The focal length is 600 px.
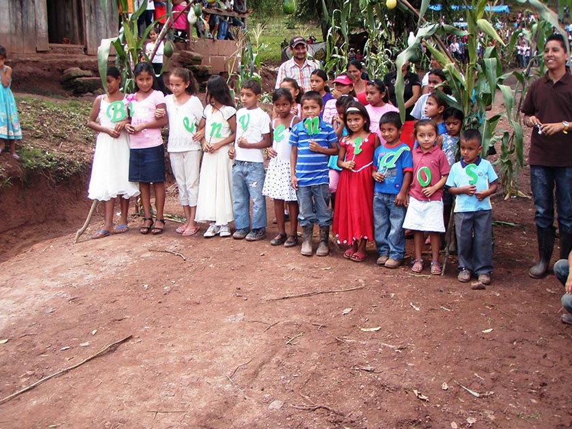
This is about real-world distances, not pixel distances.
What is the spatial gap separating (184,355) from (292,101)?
2.68 metres

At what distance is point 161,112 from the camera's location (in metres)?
5.76

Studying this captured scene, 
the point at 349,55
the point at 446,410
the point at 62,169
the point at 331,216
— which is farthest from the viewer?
the point at 349,55

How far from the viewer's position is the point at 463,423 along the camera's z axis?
300 centimetres

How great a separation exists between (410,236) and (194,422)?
3274 mm

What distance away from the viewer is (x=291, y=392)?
129 inches

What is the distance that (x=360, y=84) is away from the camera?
6045 mm

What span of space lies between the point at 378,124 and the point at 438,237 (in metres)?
1.21

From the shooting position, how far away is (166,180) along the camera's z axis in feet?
28.7

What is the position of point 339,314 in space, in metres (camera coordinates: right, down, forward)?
(0.36, 0.67, 4.06)

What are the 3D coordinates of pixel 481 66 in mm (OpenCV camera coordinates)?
(1420, -1075, 4399)

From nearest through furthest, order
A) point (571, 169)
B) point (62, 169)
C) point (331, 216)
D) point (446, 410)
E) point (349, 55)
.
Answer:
point (446, 410)
point (571, 169)
point (331, 216)
point (62, 169)
point (349, 55)

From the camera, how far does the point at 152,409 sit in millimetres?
3172

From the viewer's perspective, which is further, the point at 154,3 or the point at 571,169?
the point at 154,3

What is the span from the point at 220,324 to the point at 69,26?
8752mm

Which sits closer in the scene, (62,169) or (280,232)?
(280,232)

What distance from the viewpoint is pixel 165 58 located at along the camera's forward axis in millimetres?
10455

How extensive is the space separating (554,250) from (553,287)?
94 cm

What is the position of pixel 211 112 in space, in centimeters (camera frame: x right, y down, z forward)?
(-71, -97, 574)

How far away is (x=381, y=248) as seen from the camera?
5.00 m

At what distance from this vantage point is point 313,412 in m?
3.10

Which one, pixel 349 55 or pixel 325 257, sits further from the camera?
pixel 349 55

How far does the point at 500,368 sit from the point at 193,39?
1098 cm
